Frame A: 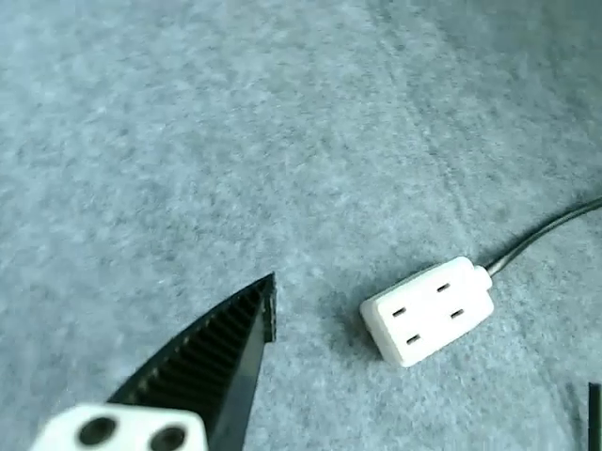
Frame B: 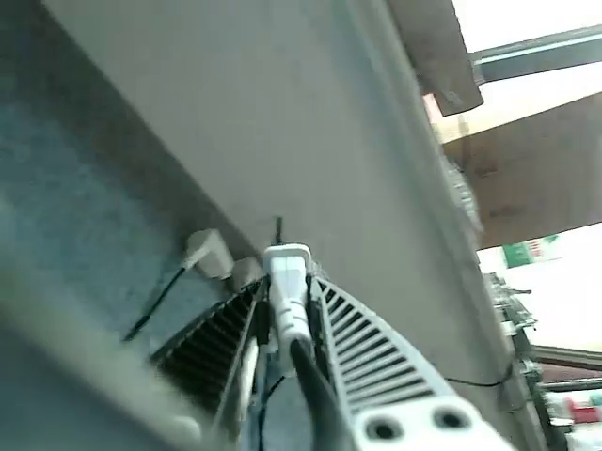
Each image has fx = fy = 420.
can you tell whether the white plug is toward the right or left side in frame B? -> left
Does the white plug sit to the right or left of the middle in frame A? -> right
